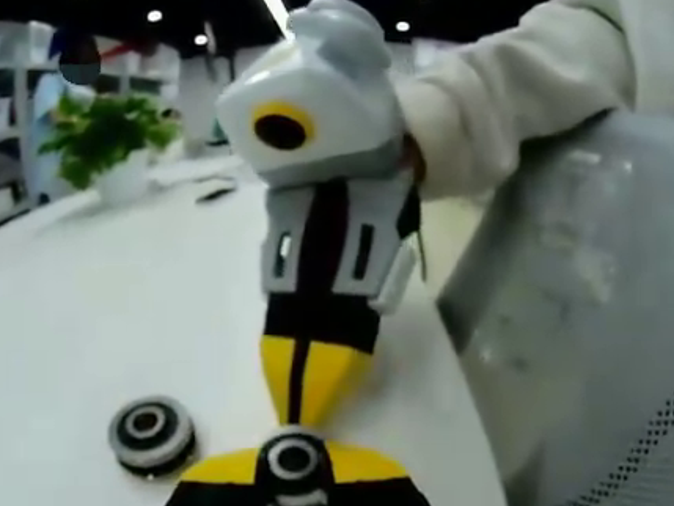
[request] the depth at the potted plant at 104,143? In inches, please. Digits only.
[reply] 23.3
[request] the depth at pixel 190,260? In inches, please. Digits only.
[reply] 13.6
[request] the depth at pixel 293,236? In inches, please. Digits only.
[reply] 6.7
[request] the depth at pixel 161,297? In inches, please. Digits only.
[reply] 10.5
[request] the depth at pixel 219,415? In inches, please. Digits only.
[reply] 5.9
[request] the depth at pixel 19,241? In inches, please. Digits only.
[reply] 19.1
[request] Give the depth of pixel 358,194 relative to the camera. In inches, please. Digits only.
[reply] 6.3
[request] Could you estimate how far pixel 32,387 is from the camera? In inches, please. Digits only.
[reply] 5.6
